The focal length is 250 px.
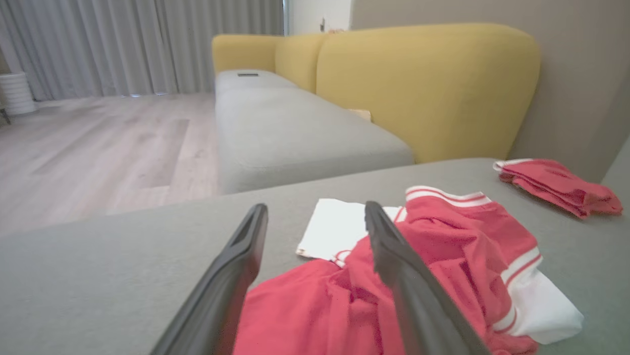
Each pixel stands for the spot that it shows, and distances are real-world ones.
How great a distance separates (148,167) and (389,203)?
1.400 metres

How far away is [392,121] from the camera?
92.4 centimetres

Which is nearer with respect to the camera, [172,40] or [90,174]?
[90,174]

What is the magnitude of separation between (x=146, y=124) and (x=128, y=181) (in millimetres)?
1065

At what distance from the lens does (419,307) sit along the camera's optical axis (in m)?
0.059

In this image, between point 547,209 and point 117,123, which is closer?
point 547,209

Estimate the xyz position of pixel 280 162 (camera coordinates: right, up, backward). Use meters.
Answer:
(-0.087, 0.039, -0.624)

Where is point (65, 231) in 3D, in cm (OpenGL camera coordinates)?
(-34.4, -7.4, -32.1)

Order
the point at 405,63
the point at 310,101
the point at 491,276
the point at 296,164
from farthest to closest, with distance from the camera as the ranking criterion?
the point at 310,101 → the point at 405,63 → the point at 296,164 → the point at 491,276

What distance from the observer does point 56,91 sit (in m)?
2.864

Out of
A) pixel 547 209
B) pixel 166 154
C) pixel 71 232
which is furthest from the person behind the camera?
pixel 166 154

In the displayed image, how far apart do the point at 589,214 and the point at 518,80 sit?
45.5 centimetres

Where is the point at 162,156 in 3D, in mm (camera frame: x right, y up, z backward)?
(-916, 126, -1468)

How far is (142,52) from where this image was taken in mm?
3023

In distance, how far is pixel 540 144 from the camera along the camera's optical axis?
0.748 meters

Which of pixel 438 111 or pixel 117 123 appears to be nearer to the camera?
pixel 438 111

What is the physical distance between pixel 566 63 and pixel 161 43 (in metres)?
3.787

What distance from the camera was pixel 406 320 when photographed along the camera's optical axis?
0.063 m

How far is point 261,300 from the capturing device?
0.206 metres

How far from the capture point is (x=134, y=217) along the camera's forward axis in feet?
1.141

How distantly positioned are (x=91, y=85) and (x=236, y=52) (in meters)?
1.989

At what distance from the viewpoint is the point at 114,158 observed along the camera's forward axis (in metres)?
1.430

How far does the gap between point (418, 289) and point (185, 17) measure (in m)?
3.913
